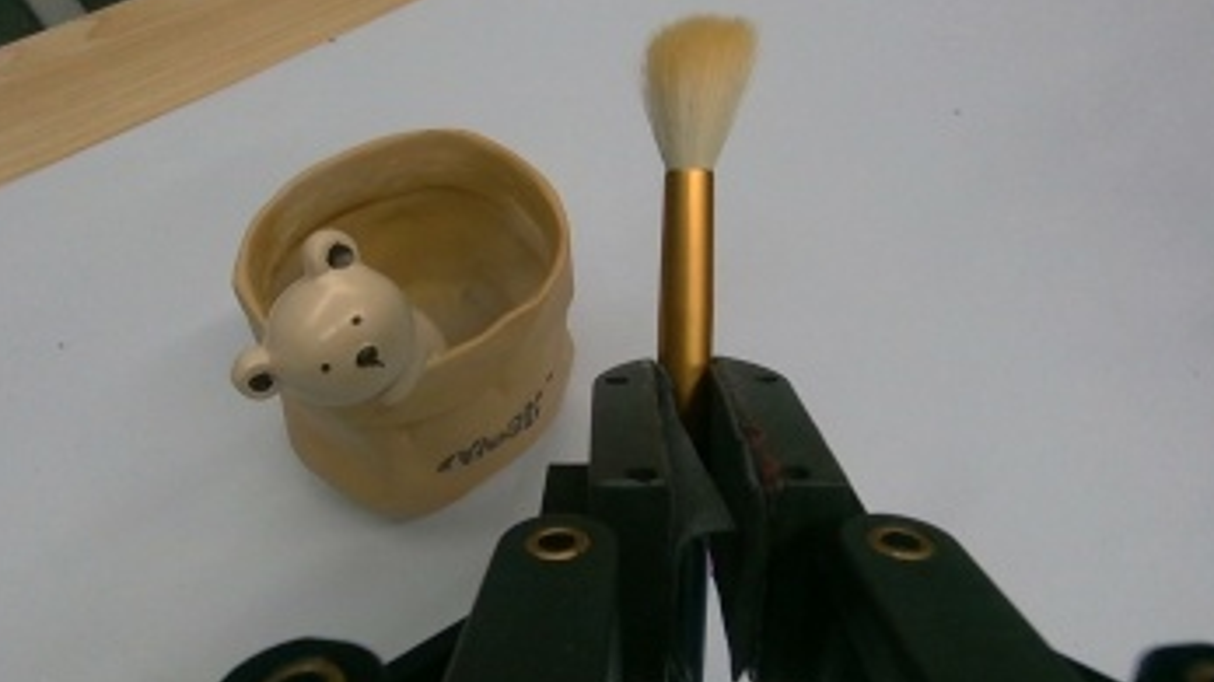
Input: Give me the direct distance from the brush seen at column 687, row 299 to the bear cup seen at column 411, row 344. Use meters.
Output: Roughly 0.065 meters in a straight line.
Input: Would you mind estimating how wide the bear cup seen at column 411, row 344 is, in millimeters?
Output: My estimate is 96 millimeters.
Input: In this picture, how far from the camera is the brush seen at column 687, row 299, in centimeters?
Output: Maybe 11.3 centimeters.
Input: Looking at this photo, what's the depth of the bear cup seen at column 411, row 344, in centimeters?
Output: Looks like 15.2 centimeters.
